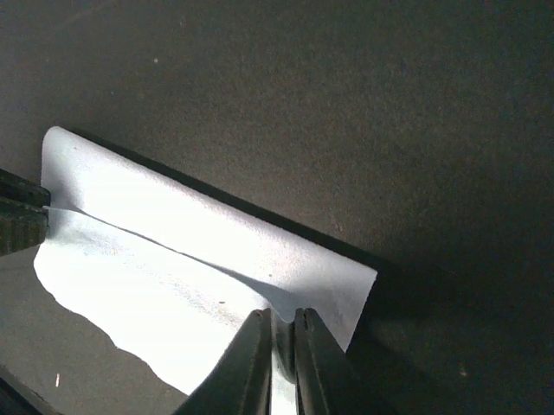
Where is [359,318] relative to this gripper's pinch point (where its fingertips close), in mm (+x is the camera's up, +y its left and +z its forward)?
(3, -21, -2)

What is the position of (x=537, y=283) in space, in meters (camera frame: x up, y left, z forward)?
(-0.017, -0.060, 0.076)

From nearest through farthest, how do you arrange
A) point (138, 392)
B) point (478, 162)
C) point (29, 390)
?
point (478, 162) → point (138, 392) → point (29, 390)

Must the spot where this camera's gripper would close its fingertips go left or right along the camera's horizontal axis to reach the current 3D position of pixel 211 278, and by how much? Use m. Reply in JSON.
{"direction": "left", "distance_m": 0.023}

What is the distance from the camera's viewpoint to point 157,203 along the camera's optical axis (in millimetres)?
117

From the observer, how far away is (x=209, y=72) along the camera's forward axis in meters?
0.109

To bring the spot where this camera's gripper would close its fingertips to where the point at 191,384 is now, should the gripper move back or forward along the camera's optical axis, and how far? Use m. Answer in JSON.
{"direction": "forward", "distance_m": 0.022}

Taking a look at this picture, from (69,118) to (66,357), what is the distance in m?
0.103

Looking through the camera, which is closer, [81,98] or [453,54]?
[453,54]

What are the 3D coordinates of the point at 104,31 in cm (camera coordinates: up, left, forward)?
(6.8, 6.4, 12.8)

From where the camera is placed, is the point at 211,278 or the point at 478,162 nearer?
the point at 478,162

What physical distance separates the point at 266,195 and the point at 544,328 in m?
0.076

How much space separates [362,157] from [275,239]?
3.3 cm

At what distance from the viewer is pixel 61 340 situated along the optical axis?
0.148 m

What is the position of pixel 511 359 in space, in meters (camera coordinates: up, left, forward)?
(-0.036, -0.056, 0.079)

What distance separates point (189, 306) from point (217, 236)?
0.091 ft

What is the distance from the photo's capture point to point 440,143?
3.27 inches

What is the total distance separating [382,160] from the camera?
0.089 m

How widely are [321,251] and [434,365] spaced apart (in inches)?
1.60

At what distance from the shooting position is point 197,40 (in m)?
0.110

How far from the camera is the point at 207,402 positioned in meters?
0.052

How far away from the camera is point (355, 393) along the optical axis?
54 millimetres

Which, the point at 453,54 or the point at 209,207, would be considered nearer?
the point at 453,54

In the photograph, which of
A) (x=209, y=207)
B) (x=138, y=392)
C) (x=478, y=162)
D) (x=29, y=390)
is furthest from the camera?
(x=29, y=390)

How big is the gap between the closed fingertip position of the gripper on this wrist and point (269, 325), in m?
0.012

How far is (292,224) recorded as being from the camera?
3.94 inches

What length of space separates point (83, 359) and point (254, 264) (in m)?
0.096
